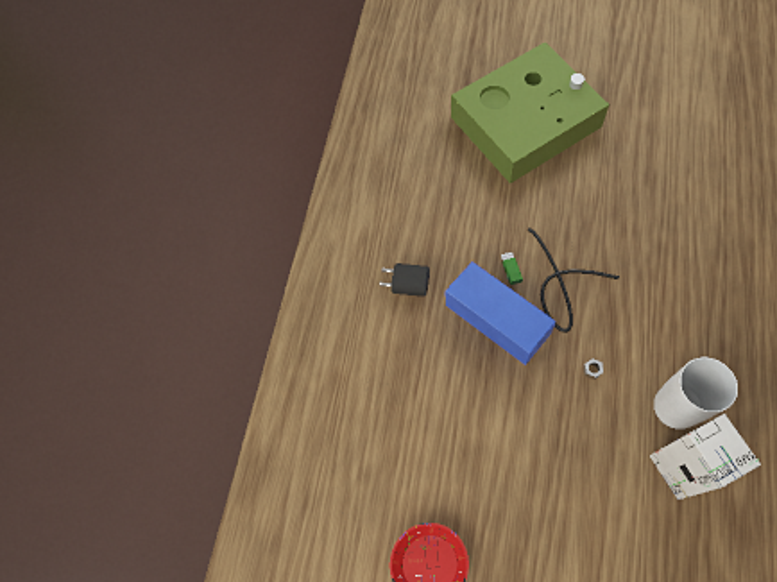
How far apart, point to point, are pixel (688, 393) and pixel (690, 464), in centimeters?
12.3 cm
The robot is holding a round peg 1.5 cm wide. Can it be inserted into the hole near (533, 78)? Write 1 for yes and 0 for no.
1
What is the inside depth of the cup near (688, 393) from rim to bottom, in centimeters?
8.2 cm
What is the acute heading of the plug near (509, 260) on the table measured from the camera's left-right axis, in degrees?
76 deg
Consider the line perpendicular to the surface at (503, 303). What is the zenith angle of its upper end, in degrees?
0 deg
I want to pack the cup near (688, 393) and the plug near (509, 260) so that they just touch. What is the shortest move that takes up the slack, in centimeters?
20.0 cm
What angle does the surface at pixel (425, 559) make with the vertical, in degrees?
90 deg
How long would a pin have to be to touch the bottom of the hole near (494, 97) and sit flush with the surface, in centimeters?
0.7 cm
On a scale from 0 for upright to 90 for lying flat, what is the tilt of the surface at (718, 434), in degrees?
90 deg
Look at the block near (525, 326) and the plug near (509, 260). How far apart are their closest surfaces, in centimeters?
2.1 cm
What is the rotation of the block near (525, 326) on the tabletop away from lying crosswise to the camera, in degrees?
42 deg
